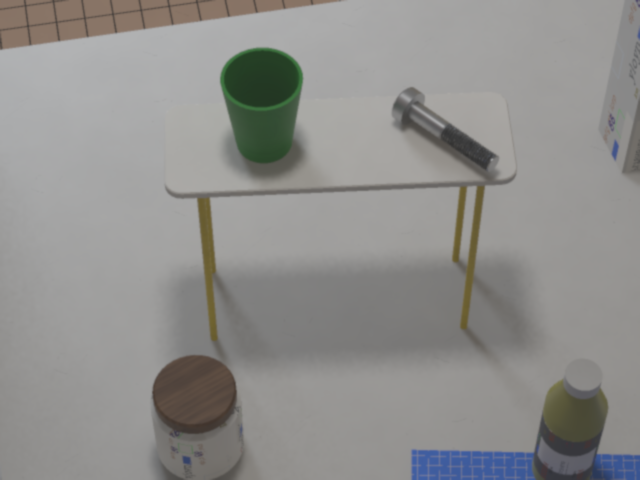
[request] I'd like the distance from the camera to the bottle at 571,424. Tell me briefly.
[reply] Estimated at 1.40m.
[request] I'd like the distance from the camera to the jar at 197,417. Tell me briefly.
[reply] Estimated at 1.43m.
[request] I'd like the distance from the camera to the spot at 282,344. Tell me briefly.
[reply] Estimated at 1.59m.
